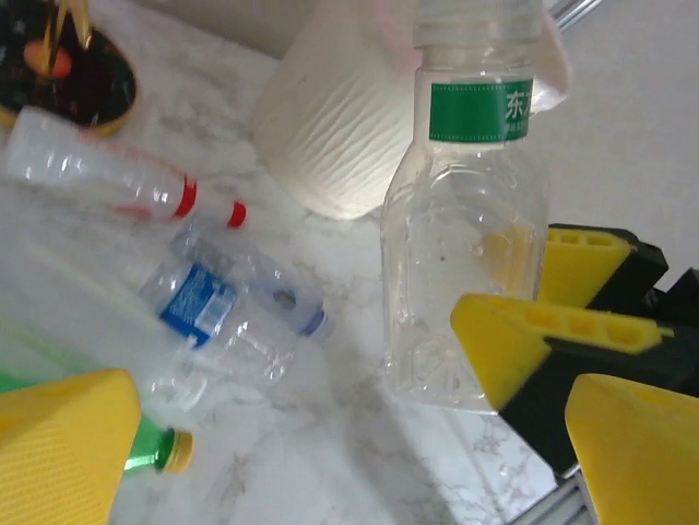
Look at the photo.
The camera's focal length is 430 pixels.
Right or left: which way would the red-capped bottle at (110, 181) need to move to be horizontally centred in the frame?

Right.

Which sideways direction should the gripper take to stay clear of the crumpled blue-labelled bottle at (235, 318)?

Right.

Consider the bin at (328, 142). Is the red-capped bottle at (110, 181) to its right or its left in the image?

Left.

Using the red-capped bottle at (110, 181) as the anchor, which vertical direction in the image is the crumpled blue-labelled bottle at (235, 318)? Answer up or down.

Down.

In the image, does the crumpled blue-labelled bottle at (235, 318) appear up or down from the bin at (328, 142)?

Down.

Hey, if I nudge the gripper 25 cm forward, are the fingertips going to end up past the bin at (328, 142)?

No.

